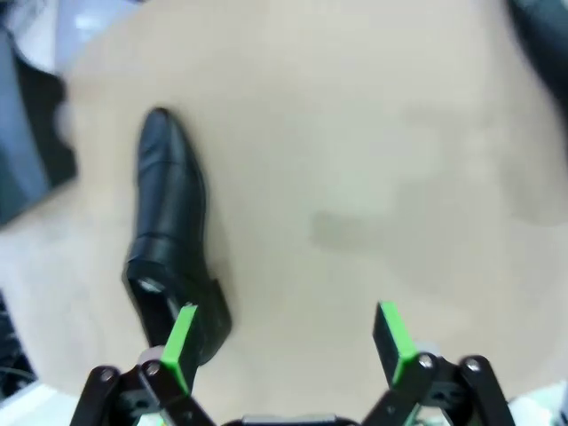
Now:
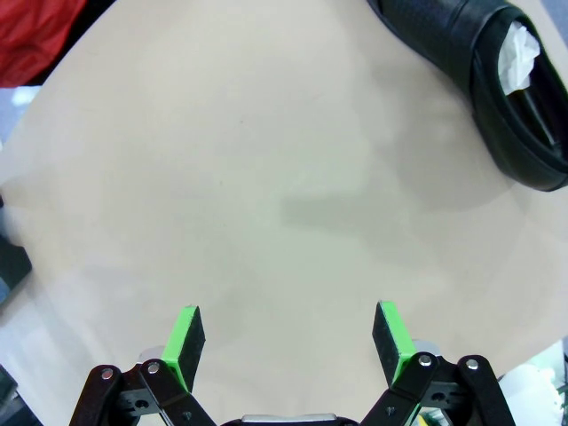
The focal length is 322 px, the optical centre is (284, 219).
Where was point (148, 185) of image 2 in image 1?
[257, 117]
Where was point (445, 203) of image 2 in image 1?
[529, 215]
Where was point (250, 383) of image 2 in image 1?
[292, 348]
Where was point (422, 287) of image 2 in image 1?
[490, 286]
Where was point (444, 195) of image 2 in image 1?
[530, 208]
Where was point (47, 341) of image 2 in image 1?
[65, 257]
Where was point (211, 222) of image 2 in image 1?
[315, 171]
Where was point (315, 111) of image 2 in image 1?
[445, 98]
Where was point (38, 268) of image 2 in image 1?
[85, 180]
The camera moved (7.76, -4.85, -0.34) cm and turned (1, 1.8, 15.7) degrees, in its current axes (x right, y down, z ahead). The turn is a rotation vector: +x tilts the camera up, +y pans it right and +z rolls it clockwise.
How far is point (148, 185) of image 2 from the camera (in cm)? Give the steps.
Same point in image 1: (257, 117)
Lens distortion: too large to triangulate
Depth by eye ≈ 31.1 cm
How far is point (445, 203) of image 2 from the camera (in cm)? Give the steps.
Same point in image 1: (529, 215)
Lens distortion: too large to triangulate
Depth by eye ≈ 25.6 cm
